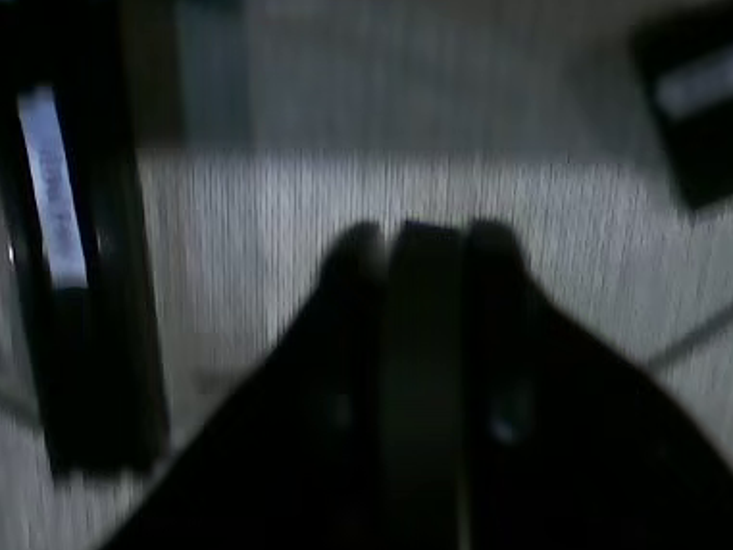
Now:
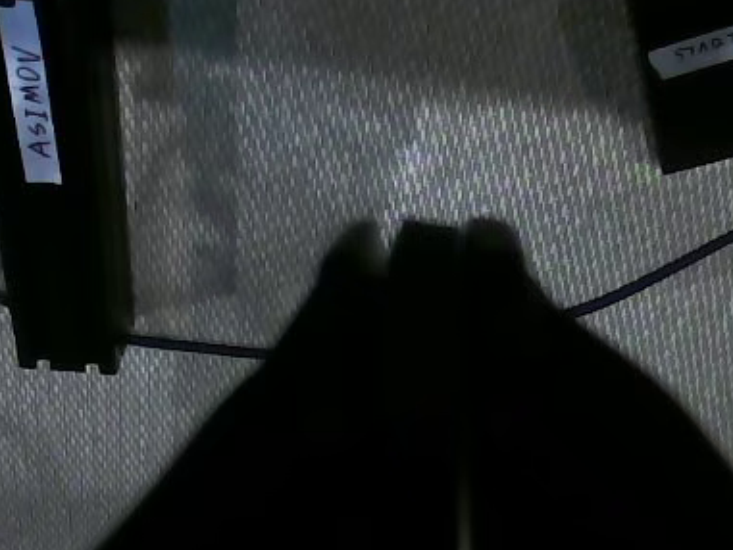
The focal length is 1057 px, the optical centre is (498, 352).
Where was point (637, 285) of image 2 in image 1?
[684, 345]
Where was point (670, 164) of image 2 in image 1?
[696, 210]
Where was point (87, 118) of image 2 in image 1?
[114, 230]
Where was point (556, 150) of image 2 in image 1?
[579, 212]
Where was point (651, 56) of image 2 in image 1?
[658, 94]
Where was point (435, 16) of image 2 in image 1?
[442, 92]
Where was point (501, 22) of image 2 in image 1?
[507, 90]
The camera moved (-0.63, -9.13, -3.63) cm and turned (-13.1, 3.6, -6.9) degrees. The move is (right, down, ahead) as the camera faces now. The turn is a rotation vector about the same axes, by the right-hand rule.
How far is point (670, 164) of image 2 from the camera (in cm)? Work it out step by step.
Same point in image 1: (696, 210)
Lens distortion: small
With the camera's turn undone = (696, 210) rotated by (13.1, -3.6, 6.9) degrees = (668, -22)
Shift in y = -22 - 164 = -186 px
Pixels from centre = -22 - 352 = -374 px
Depth = (focal length * move down - pixels from centre * move ahead) / shift = (1057 * (-9.13) - (-374) * (-3.63)) / (-186) = (-9650.41 - 1357.62) / (-186) = -11008.03 / (-186) = 59.2 cm
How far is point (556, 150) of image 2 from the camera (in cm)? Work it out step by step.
Same point in image 1: (579, 212)
Lens distortion: small
With the camera's turn undone = (579, 212) rotated by (13.1, -3.6, 6.9) degrees = (547, -37)
Shift in y = -37 - 150 = -187 px
Pixels from centre = -37 - 352 = -389 px
Depth = (focal length * move down - pixels from centre * move ahead) / shift = (1057 * (-9.13) - (-389) * (-3.63)) / (-187) = (-9650.41 - 1412.07) / (-187) = -11062.48 / (-187) = 59.2 cm
